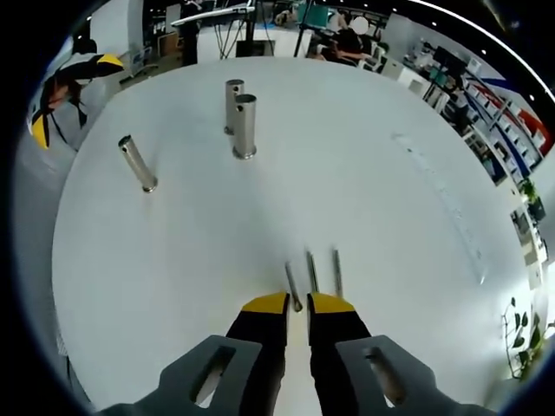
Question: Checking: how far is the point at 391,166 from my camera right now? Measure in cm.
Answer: 21.7 cm.

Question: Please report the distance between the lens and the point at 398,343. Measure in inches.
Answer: 4.3 in.

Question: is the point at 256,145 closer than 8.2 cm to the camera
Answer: No.

